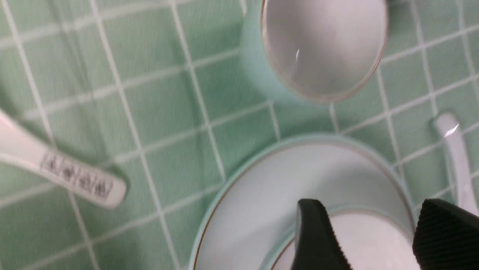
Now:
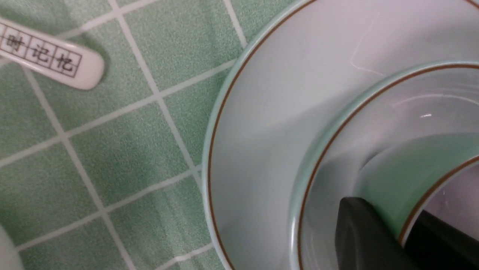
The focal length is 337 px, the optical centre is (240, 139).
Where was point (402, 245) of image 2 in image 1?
on the gripper
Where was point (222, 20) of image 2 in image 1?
[210, 159]
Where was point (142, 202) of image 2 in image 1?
out of view
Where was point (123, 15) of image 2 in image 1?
[143, 156]
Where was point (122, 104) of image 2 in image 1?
[134, 217]
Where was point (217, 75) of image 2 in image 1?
[204, 196]
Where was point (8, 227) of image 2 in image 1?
out of view
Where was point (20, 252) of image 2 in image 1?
out of view
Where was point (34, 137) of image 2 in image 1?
[66, 242]
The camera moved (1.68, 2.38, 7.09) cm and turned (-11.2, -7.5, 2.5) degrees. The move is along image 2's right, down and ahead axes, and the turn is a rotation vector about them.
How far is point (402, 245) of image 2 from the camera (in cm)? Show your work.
Match in image 1: it moves with the camera, so can't triangulate
Estimated depth ≈ 9.6 cm
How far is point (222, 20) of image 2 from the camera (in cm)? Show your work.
Match in image 1: (210, 159)
Lens distortion: small
Corrected for the turn = (210, 159) rotated by (11.2, 7.5, -2.5) degrees = (254, 93)
Shift in y = 93 − 20 = 73 px
Pixels from centre = 93 − 139 = -46 px
Depth = (focal length × move down − pixels from centre × move ahead) / shift = (337 × 2.38 − (-46) × 7.09) / 73 = (802.06 − (-326.14)) / 73 = 1128.2 / 73 = 15.5 cm
